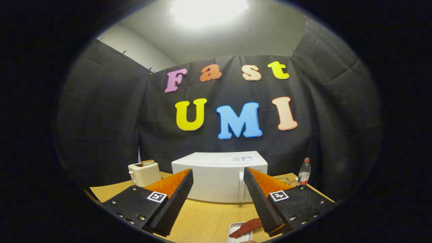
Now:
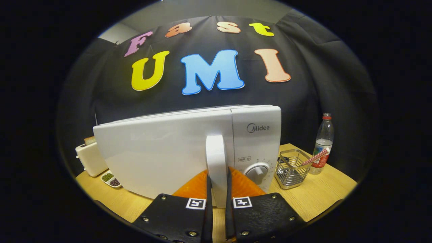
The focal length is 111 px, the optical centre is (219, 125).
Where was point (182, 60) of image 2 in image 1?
[217, 110]
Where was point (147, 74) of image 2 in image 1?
[191, 118]
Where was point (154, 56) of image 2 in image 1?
[194, 102]
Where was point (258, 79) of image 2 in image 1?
[272, 127]
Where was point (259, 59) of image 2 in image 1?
[274, 109]
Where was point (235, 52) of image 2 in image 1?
[257, 105]
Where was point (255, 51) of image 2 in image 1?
[272, 101]
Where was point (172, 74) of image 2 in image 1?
[209, 120]
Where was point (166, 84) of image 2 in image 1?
[205, 127]
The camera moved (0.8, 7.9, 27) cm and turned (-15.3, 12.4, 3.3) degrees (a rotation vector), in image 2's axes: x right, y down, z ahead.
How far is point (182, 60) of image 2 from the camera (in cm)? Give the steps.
Same point in image 1: (217, 110)
Lens distortion: too large to triangulate
Depth ≈ 51.6 cm
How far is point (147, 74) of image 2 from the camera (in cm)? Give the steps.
Same point in image 1: (191, 118)
Lens distortion: too large to triangulate
Depth ≈ 51.2 cm
